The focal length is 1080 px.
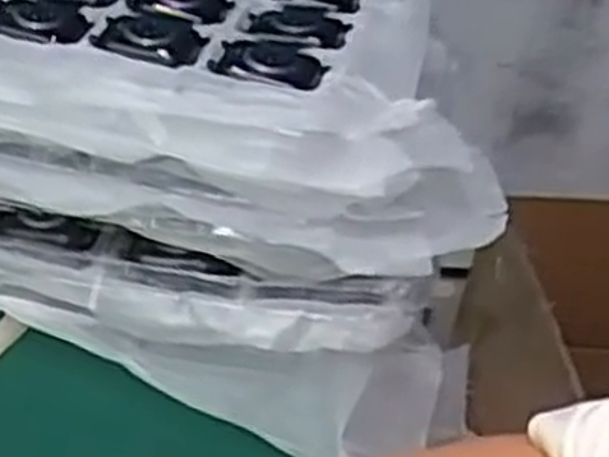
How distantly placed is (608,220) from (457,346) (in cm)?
17.3

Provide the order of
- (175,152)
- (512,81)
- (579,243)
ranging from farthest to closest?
1. (512,81)
2. (579,243)
3. (175,152)

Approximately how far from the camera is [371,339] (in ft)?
1.454

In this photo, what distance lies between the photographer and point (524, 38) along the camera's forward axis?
114.4 cm

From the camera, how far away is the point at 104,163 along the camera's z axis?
44.9 centimetres

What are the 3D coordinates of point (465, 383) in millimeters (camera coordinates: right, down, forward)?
(141, 140, 1053)

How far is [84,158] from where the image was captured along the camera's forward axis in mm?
448

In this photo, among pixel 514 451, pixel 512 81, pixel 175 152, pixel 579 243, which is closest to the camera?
pixel 514 451

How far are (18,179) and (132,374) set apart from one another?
0.315 feet

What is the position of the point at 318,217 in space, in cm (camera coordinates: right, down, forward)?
(0.4, -0.5, 45.2)

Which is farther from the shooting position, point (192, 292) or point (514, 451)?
point (192, 292)

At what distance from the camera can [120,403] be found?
0.423 metres

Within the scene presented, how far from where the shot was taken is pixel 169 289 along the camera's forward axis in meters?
0.457

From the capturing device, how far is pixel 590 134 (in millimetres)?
1249

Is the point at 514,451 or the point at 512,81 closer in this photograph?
the point at 514,451

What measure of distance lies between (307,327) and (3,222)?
14.6 cm

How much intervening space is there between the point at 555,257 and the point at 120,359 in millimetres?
649

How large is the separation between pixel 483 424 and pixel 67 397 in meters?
0.688

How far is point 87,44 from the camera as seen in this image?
0.455 metres

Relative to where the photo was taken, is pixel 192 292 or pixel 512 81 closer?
pixel 192 292

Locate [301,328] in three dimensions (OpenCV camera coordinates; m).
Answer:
(-0.003, 0.040, 0.442)

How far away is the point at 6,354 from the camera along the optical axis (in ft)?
1.378
